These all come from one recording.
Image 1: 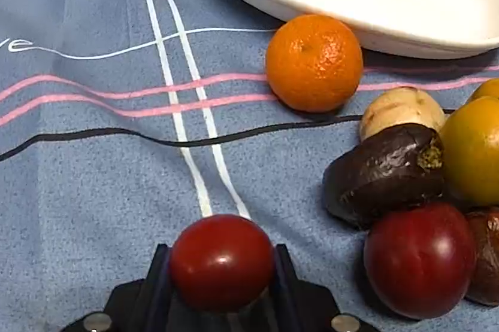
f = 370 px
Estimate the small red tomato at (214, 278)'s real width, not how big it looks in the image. Looks like 0.032 metres.
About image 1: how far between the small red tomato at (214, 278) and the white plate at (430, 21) Just about 0.228 metres.
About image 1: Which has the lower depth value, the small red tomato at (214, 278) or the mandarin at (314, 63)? The small red tomato is nearer.
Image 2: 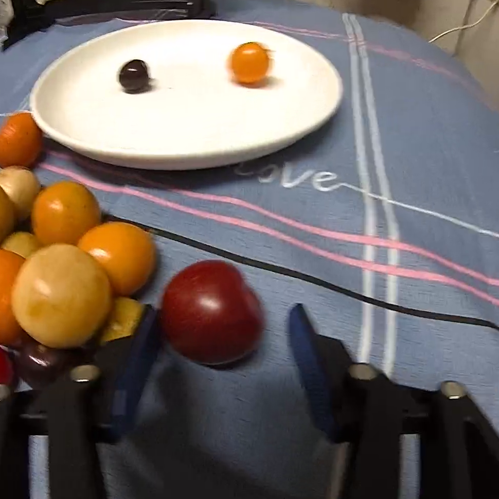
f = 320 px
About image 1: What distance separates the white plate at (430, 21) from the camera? The camera is 0.214 metres from the white plate at (430, 21).
